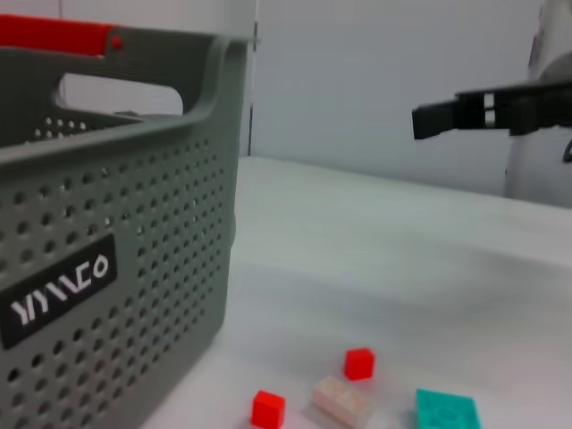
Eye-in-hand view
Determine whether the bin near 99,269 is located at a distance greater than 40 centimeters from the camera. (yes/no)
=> No
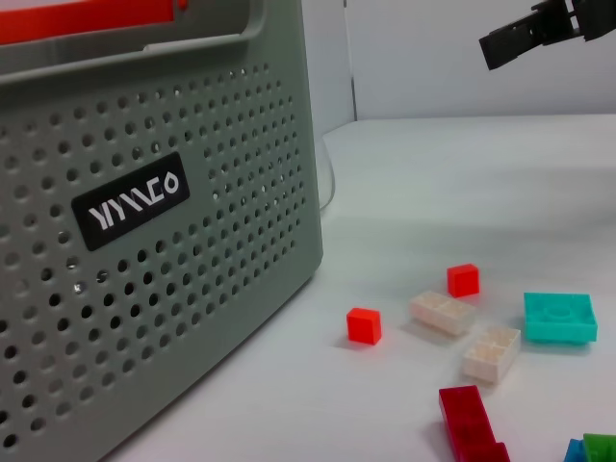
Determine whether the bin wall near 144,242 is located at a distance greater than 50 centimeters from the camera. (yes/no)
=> No
